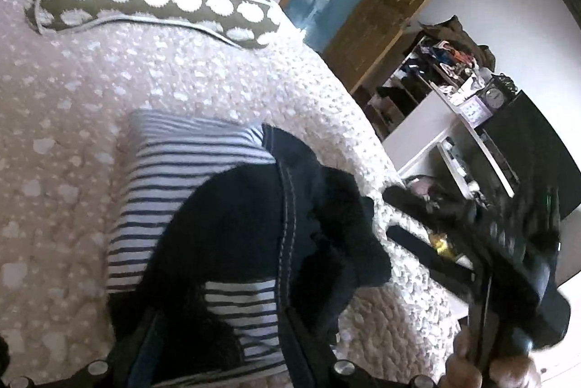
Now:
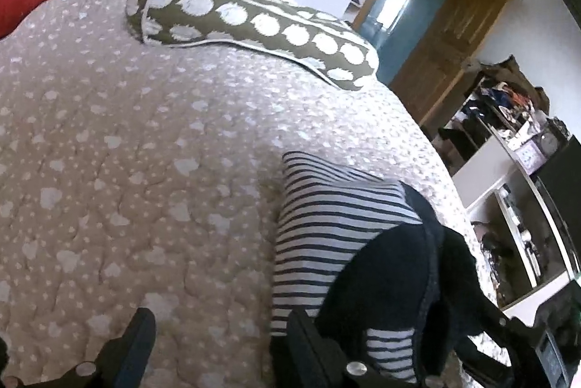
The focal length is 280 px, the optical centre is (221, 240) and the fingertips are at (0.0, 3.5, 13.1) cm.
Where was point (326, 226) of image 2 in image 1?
[150, 178]
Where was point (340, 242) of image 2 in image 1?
[165, 192]
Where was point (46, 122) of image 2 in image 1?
out of view
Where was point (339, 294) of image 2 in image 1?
[167, 247]
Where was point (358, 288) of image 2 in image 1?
[187, 239]
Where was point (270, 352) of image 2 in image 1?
[110, 310]
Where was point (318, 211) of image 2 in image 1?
[143, 164]
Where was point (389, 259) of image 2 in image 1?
[225, 203]
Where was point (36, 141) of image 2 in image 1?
out of view
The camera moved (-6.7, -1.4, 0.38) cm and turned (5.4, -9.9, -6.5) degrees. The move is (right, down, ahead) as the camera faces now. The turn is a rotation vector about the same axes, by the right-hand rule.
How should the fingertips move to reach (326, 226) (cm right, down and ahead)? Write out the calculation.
Match in image 1: (150, 178)
Lens distortion: small
With the camera's turn undone = (150, 178) rotated by (-5.4, 9.9, 6.5) degrees = (206, 202)
Parallax in x = 206 − 326 = -120 px
Pixels from centre = 206 − 221 = -15 px
Depth = (focal length × move right − pixels from centre × move ahead) ÷ parallax = (280 × (-6.7) − (-15) × 0.38) ÷ (-120) = (-1876 − (-5.7)) ÷ (-120) = -1870.3 ÷ (-120) = 15.6 cm
Right of the camera ≈ 6.2 cm
Down from the camera ≈ -0.8 cm
Offset = (right, down, depth) − fingertips = (6.2, -0.8, 15.6) − (0.0, 3.5, 13.1) = (6.2, -4.3, 2.5) cm
Would closing now pinch that exact spot? no
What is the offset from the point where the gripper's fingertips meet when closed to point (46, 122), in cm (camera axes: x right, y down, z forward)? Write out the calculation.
Match in image 1: out of view, so can't triangulate
Estimated depth ≈ 18.1 cm
Right of the camera ≈ -14.4 cm
Down from the camera ≈ -9.6 cm
Offset = (right, down, depth) − fingertips = (-14.4, -9.6, 18.1) − (0.0, 3.5, 13.1) = (-14.4, -13.1, 5.0) cm
Would closing now pinch that exact spot? no
